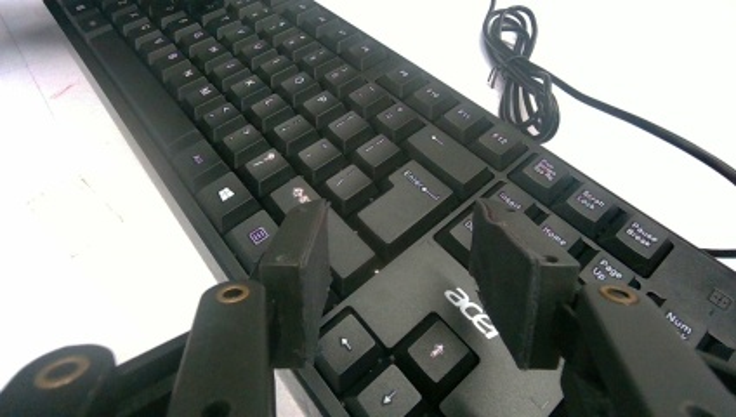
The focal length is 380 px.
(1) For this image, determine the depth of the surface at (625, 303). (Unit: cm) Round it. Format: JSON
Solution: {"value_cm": 6}
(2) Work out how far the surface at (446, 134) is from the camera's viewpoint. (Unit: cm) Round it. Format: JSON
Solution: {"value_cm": 16}
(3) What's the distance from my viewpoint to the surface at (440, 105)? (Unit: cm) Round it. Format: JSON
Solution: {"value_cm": 17}
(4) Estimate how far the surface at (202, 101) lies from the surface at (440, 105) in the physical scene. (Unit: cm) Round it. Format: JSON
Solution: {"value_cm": 11}
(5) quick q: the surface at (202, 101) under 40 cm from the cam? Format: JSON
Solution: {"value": true}
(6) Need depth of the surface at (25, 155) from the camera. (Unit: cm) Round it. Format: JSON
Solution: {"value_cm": 18}
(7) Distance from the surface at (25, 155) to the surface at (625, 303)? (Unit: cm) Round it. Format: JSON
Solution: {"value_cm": 24}
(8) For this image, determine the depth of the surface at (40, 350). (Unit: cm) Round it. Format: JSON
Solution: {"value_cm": 13}
